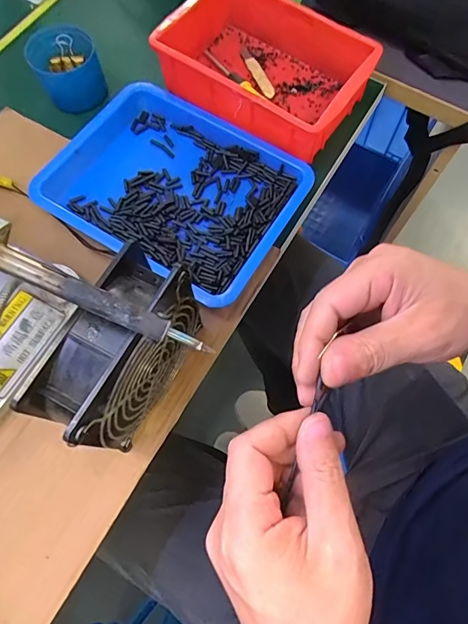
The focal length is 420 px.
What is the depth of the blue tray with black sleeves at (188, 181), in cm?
40.1
